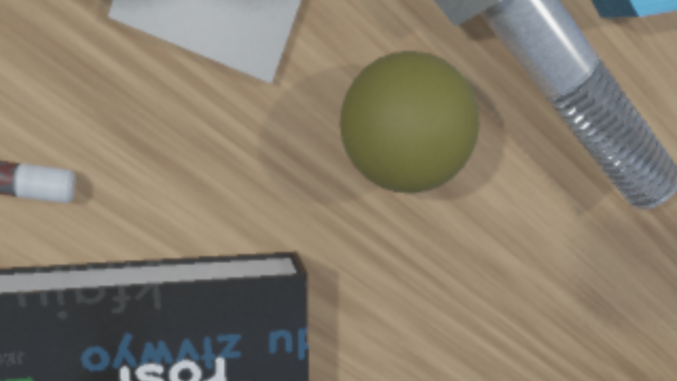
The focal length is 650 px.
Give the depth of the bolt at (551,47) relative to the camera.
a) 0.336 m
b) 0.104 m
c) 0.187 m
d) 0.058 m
c
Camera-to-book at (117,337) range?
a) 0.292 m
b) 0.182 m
b
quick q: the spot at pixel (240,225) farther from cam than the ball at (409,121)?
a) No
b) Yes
b
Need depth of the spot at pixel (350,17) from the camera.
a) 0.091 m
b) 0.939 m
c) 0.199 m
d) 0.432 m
c
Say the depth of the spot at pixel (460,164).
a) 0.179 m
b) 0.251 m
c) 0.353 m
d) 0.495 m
a
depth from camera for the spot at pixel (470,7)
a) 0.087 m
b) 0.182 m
b
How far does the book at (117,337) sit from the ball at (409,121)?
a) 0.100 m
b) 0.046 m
a
